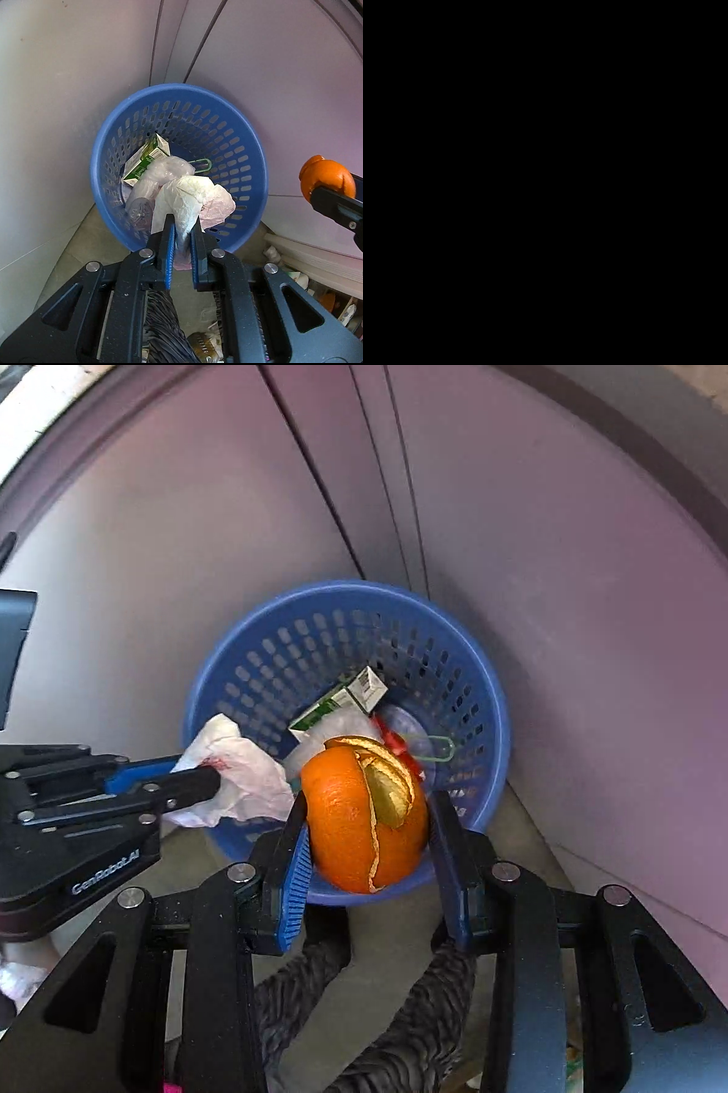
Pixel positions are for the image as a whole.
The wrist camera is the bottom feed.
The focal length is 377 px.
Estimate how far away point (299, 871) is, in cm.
8.6
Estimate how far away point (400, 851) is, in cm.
9.9
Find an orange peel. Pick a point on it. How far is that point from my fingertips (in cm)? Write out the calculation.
Where the fingertips would meet: pixel (376, 808), depth ≈ 12.9 cm
Orange peel: pixel (347, 824), depth ≈ 9.7 cm
Forward = object depth − fingertip depth = 9.7 − 12.9 = -3.2 cm
Right of the fingertips ≈ -0.8 cm
Down from the fingertips ≈ -0.4 cm
Total distance = √(forward² + right² + down²) = √((-3.2)² + (-0.8)² + (-0.4)²) = 3.3 cm
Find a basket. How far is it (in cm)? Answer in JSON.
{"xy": [233, 640], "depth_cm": 29.1}
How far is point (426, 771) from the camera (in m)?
0.428
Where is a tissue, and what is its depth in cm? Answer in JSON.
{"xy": [249, 769], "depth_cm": 18.2}
